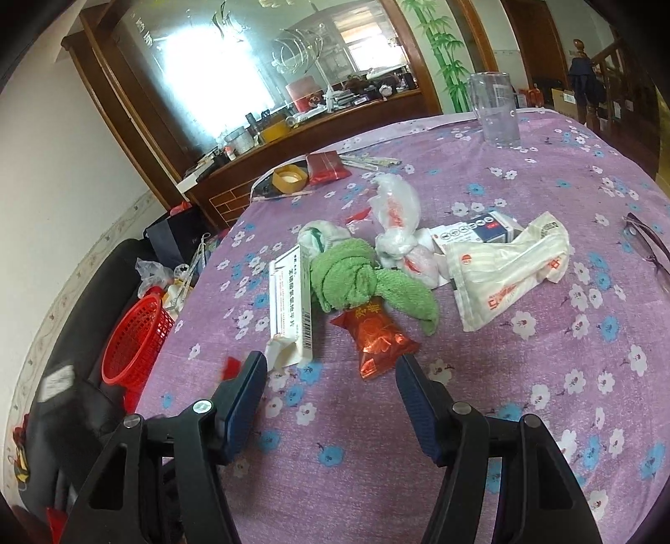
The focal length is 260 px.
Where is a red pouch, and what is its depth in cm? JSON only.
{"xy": [324, 167], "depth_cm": 50.7}
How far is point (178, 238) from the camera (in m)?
1.094
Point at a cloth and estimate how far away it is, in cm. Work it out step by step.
Position in the image: (345, 276)
Endpoints: (310, 268), (433, 295)
Size in the image = √((433 - 310)² + (295 - 268)²) = 126 px
Real size ≈ 10.7 cm
Depth = focal length × real size / size in the image = 260 × 10.7 / 126 = 22.1 cm
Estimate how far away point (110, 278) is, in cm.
94.8
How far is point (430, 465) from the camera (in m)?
0.129
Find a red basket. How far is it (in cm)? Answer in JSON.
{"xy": [129, 369], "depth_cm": 30.1}
